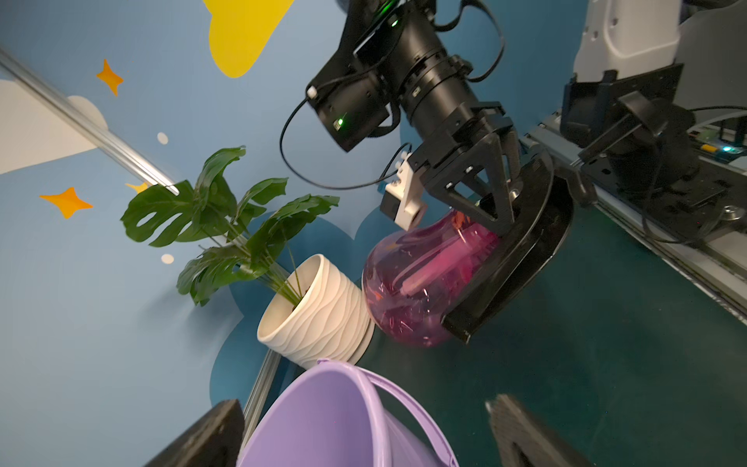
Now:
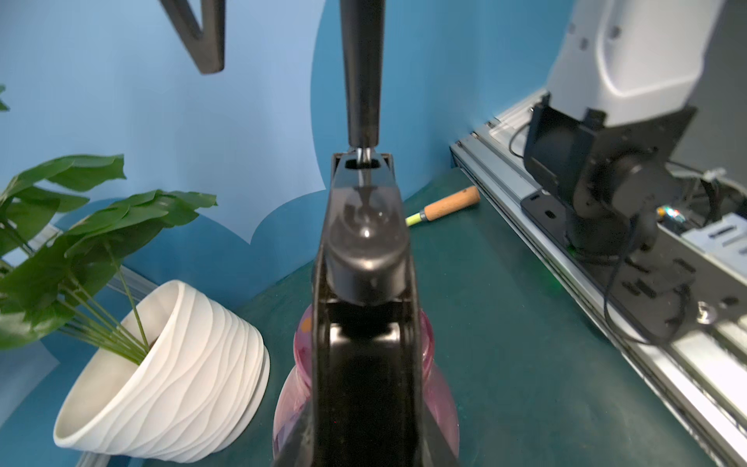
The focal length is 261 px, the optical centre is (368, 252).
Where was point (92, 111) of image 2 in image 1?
[273, 155]
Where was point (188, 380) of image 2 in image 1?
[329, 309]
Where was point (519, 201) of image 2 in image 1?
[579, 166]
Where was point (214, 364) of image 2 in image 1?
[343, 303]
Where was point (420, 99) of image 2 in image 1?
hidden
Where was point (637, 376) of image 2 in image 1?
[680, 275]
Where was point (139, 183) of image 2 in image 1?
[292, 196]
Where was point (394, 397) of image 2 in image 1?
moved
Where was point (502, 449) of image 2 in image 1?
[559, 336]
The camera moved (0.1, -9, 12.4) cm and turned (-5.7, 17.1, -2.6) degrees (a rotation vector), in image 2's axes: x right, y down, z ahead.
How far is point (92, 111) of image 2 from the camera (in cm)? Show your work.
Match in image 1: (273, 155)
Lens distortion: small, but non-square pixels can throw off triangulation
Depth ≈ 32.2 cm
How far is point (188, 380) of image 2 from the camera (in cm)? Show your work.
Match in image 1: (329, 309)
Lens distortion: small, but non-square pixels can throw off triangulation
Depth ≈ 28.8 cm
